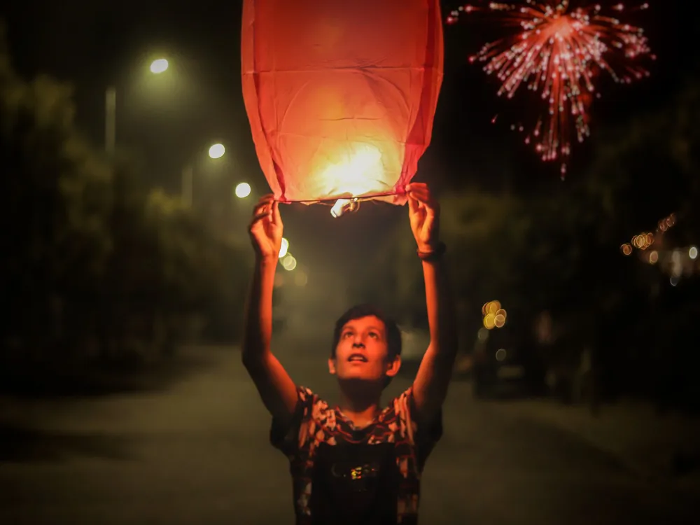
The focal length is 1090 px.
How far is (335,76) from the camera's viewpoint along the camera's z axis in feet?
13.8

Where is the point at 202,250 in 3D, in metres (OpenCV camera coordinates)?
(-7.42, -0.58, 54.91)

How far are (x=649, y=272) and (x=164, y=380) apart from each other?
55.7 ft

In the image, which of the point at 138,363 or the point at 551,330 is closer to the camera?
the point at 551,330

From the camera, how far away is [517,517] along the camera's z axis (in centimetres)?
1105

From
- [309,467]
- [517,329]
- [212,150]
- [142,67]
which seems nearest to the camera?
[309,467]

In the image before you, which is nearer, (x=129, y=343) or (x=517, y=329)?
(x=517, y=329)

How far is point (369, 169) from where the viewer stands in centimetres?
429

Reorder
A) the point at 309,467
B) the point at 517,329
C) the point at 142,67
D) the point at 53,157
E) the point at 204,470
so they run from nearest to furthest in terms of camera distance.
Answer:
the point at 309,467, the point at 204,470, the point at 142,67, the point at 53,157, the point at 517,329

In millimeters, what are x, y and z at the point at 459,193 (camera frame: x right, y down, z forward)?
(5457, -3435, 54344)

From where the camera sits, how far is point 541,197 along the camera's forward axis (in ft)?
105

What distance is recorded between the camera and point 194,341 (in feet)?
248

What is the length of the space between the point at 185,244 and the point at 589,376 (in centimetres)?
3021

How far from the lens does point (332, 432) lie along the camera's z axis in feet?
14.0

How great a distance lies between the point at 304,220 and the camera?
496cm

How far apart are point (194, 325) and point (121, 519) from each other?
215 ft

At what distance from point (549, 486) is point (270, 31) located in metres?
10.1

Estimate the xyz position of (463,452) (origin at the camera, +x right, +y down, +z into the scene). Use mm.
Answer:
(1725, 2883, 16547)

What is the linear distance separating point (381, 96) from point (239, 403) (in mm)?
21822

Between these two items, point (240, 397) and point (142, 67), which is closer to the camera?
point (142, 67)

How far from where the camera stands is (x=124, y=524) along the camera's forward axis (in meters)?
10.3

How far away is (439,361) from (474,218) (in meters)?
47.4

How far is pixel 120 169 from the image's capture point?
34.5m
